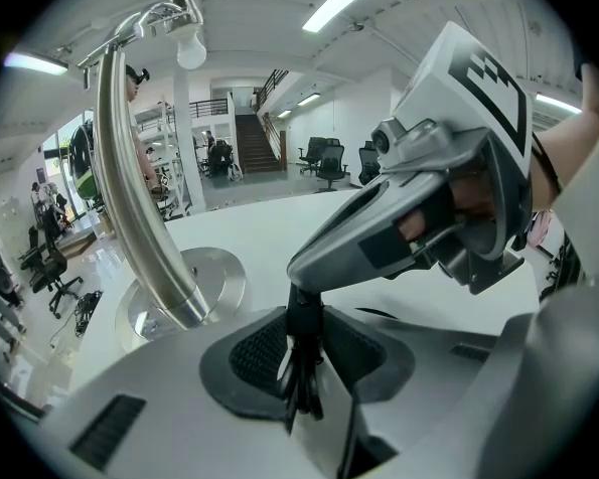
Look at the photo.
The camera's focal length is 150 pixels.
(1) Let me know the depth of pixel (282,263). Use centimeters. Tell me briefly.
Solution: Close to 20.5 centimeters.
(2) At what distance from the camera does pixel (394,261) appear? Use centimeters. Tell me briefly.
Solution: Approximately 7.0 centimeters.
(3) Camera distance of pixel (214,255)? Use centimeters. Tell me briefly.
Solution: 16.6 centimeters from the camera.
(4) Quick check: how far is pixel (339,129) from pixel (196,170)? Use centimeters. Tell me briefly.
Solution: Around 338.6 centimeters, point to point.
